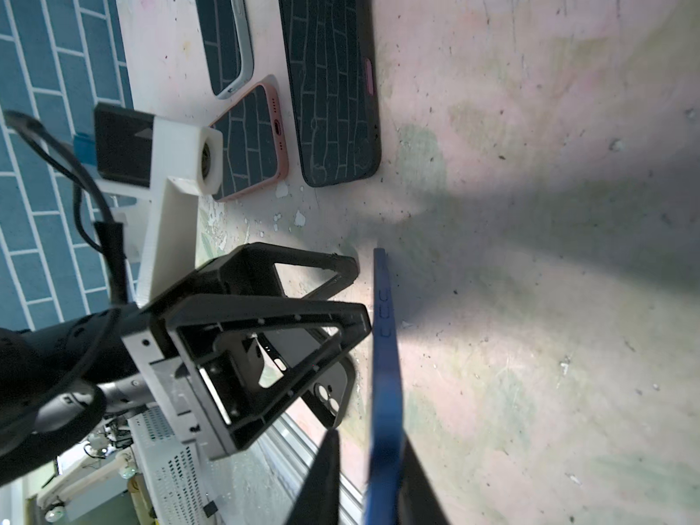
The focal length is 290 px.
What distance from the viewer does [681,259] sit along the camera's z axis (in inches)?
4.05

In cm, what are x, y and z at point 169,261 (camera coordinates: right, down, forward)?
(-8.8, 0.0, 14.7)

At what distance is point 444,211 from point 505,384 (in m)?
0.095

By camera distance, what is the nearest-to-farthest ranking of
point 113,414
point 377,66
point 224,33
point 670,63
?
1. point 670,63
2. point 113,414
3. point 377,66
4. point 224,33

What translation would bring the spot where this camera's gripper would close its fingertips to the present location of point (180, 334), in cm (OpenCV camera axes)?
(-6.8, -2.7, 2.5)

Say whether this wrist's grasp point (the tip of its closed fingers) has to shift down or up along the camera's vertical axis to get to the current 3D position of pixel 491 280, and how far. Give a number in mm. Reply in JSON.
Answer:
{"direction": "up", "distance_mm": 45}

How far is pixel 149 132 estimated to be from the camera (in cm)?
12.2

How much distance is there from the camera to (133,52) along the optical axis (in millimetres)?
505

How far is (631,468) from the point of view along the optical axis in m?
0.123

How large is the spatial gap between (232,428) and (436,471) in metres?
0.155

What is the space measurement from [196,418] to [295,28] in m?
0.233

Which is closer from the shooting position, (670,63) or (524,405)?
(670,63)

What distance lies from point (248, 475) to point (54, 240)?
0.543 m

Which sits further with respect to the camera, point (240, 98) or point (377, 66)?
point (240, 98)

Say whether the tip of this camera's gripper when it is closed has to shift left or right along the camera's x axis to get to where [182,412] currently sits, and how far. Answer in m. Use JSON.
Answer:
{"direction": "left", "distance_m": 0.075}

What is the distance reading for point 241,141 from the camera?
29.0 cm

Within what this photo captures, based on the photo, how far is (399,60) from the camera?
0.171m

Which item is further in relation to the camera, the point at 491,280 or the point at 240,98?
the point at 240,98

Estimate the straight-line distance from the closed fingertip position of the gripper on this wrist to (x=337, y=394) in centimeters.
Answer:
18.5

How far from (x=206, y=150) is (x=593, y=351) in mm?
187

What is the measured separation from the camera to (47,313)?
0.598 m

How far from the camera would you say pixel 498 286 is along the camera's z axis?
0.152 metres

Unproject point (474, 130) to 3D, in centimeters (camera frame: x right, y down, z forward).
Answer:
(6.3, -6.1, 14.8)

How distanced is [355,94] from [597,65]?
12.0 cm

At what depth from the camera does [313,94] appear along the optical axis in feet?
0.699

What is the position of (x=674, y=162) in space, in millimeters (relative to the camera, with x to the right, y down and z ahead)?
(115, -33, 101)

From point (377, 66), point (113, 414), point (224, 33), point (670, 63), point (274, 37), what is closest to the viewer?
point (670, 63)
